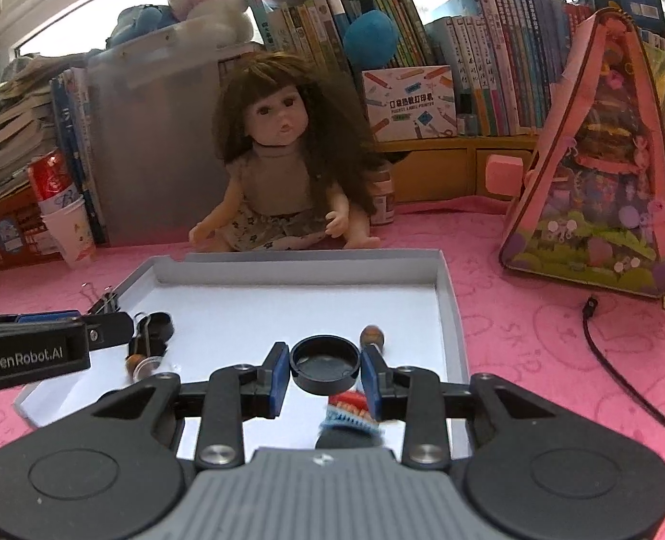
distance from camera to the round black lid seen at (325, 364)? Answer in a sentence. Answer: It's roughly 15.4 centimetres from the lens.
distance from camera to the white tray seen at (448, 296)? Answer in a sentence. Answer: It's roughly 25.1 centimetres from the lens.
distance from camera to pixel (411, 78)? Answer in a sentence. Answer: It's roughly 39.9 centimetres from the lens.
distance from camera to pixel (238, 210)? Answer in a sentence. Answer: It's roughly 42.3 centimetres from the lens.
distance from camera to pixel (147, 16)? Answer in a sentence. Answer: It's roughly 37.9 centimetres from the lens.
